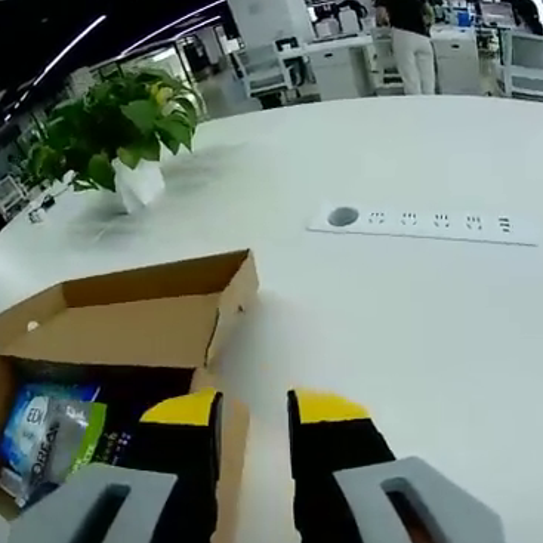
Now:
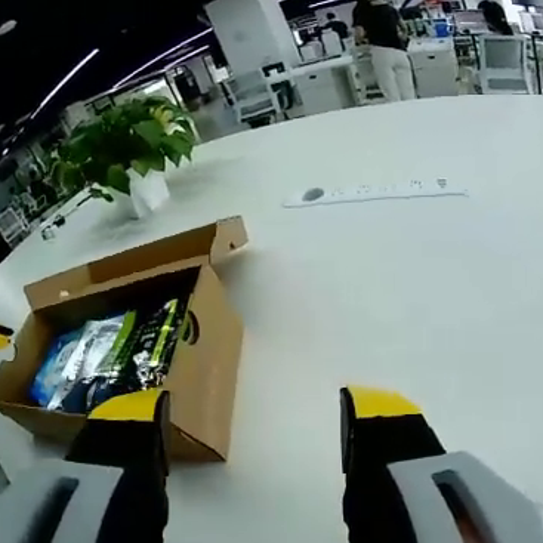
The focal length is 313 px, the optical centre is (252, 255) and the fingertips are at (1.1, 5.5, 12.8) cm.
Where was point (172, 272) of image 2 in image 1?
[151, 361]
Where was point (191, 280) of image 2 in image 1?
[180, 380]
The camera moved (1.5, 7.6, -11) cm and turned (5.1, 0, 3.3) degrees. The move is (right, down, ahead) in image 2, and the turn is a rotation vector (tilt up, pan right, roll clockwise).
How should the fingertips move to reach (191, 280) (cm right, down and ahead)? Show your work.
Match in image 1: (180, 380)
Lens distortion: noticeable, but triangulation still works here
Corrected for the turn = (180, 380) rotated by (-5.1, 0, -3.3) degrees = (185, 418)
Parallax in y = 418 - 280 = 138 px
Pixels from centre = 418 - 255 = 163 px
Depth = (focal length * move down - pixels from centre * move ahead) / parallax = (313 * 7.6 - 163 * (-11)) / 138 = (2378.8 - (-1793)) / 138 = 4171.8 / 138 = 30.2 cm
Right of the camera = (x - centre x) * depth / focal length = (191 - 252) * 30.2 / 313 = -5.9 cm
Down from the camera = (y - centre y) * depth / focal length = (280 - 255) * 30.2 / 313 = 2.4 cm
Offset = (right, down, depth) - fingertips = (-5.9, 2.4, 30.2) - (1.1, 5.5, 12.8) = (-7.0, -3.1, 17.4) cm
Between the fingers? no
